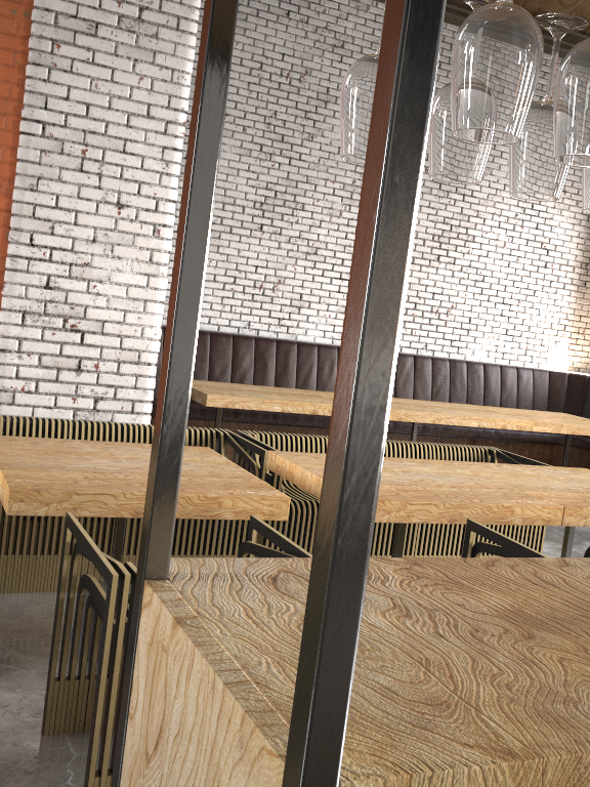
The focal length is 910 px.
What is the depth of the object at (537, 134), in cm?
140.0
